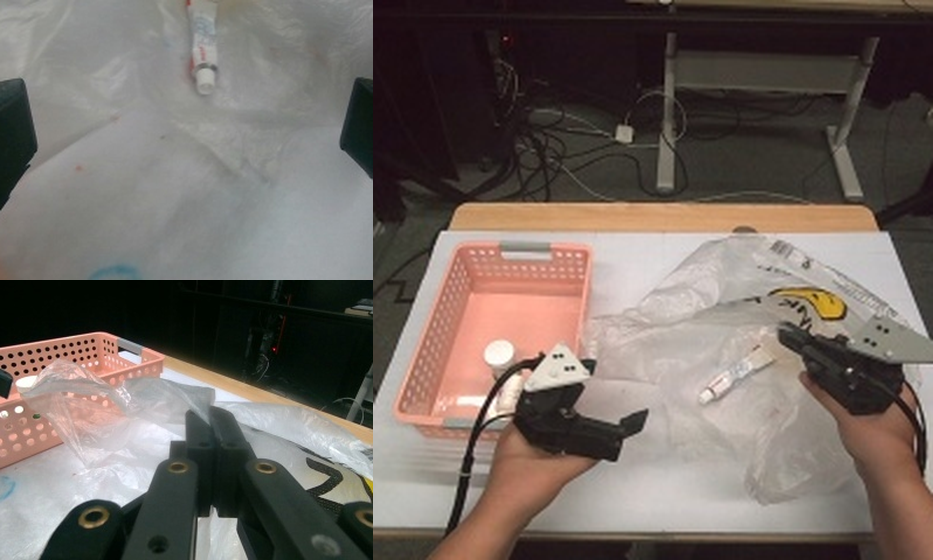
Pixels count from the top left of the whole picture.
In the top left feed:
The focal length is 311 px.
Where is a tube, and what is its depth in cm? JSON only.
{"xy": [202, 45], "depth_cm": 26.4}
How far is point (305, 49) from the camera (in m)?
0.304
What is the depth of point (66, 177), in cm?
19.1
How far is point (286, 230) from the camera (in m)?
0.193
